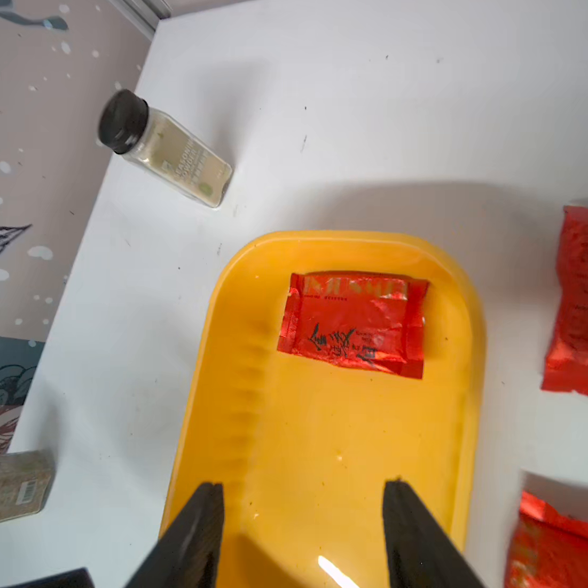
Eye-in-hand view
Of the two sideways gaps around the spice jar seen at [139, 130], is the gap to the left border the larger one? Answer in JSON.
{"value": "no"}
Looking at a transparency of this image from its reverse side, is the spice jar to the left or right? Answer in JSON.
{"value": "right"}
